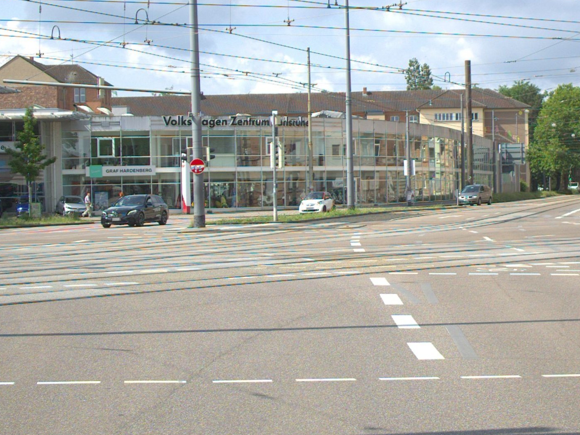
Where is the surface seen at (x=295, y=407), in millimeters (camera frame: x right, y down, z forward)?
(44, 1398, 10476)

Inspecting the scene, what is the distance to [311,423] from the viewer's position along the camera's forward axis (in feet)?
31.7

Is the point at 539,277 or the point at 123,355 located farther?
the point at 539,277

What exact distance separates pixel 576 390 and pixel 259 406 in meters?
2.63

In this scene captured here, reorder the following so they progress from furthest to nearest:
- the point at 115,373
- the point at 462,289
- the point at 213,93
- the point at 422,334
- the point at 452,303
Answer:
1. the point at 213,93
2. the point at 462,289
3. the point at 452,303
4. the point at 422,334
5. the point at 115,373

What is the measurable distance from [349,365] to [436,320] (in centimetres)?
442

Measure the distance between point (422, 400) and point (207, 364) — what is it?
307 cm

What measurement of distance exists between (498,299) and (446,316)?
95.7 inches

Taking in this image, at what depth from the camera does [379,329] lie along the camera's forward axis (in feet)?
53.4

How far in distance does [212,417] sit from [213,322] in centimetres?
697

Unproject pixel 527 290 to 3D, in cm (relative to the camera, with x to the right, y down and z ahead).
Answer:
(356, 109, 2115)

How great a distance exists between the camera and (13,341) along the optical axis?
14.7m

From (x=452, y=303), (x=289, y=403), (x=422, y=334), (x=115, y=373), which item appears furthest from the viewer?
(x=452, y=303)

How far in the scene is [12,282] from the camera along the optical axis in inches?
937

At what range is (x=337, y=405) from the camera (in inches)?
415

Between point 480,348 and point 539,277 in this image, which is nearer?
point 480,348

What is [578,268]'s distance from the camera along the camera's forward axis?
83.9 ft

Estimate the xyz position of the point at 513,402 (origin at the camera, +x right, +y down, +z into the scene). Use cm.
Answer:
(167, 138, 1057)

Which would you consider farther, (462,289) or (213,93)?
(213,93)

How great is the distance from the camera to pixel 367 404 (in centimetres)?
1062

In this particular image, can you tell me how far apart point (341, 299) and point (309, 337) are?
4.48 metres

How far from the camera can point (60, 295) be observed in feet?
66.4

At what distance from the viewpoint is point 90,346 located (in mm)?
14378
